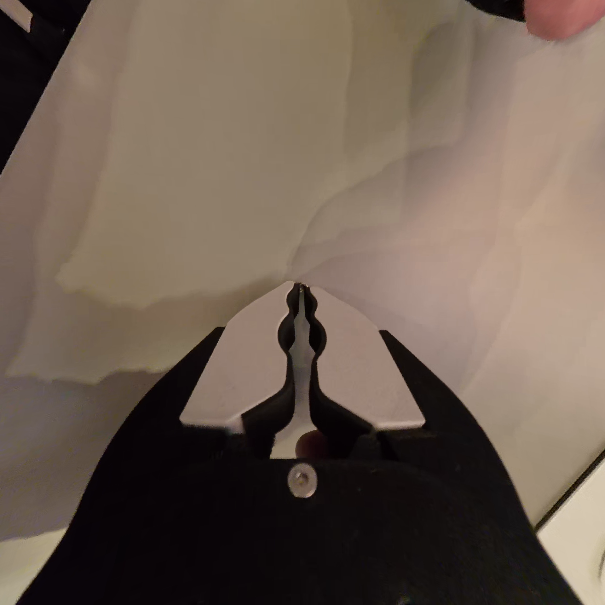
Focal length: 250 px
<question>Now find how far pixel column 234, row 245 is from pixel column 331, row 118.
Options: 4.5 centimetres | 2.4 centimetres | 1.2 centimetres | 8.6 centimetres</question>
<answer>8.6 centimetres</answer>
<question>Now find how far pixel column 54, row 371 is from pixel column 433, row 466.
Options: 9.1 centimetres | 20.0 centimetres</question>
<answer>20.0 centimetres</answer>
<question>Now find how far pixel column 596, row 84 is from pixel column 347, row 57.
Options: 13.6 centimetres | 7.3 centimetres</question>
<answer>13.6 centimetres</answer>
